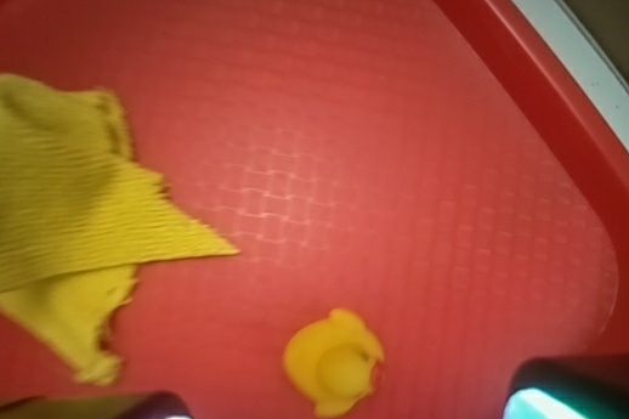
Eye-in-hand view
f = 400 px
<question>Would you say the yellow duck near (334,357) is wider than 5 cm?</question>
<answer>no</answer>
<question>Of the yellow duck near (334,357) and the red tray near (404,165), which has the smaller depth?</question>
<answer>yellow duck</answer>
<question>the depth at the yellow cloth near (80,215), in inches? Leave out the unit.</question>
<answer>5.2</answer>
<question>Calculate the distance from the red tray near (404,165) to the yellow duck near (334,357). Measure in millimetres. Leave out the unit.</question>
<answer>80</answer>
